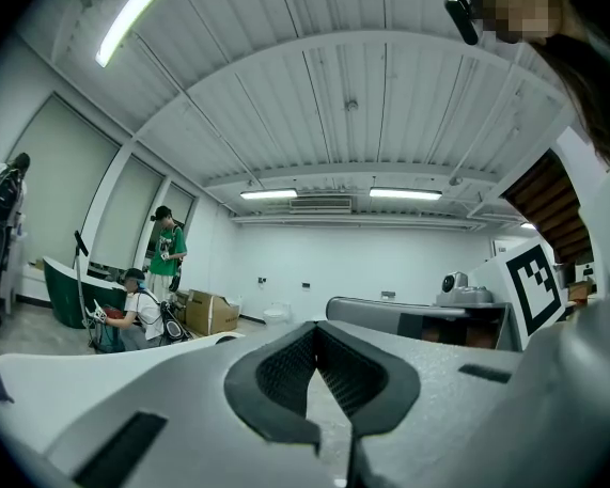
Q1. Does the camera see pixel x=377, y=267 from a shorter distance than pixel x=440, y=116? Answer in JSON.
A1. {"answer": false}

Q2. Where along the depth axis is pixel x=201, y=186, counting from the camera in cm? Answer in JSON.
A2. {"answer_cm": 313}

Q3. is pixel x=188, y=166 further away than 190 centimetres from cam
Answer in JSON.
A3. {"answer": true}

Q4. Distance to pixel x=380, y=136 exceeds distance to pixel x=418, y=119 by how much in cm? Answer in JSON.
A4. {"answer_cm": 40}

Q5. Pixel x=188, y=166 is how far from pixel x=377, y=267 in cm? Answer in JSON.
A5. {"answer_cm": 464}

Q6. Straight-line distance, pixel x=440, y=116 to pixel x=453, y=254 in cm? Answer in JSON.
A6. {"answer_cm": 321}

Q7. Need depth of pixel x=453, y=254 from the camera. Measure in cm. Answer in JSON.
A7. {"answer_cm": 303}

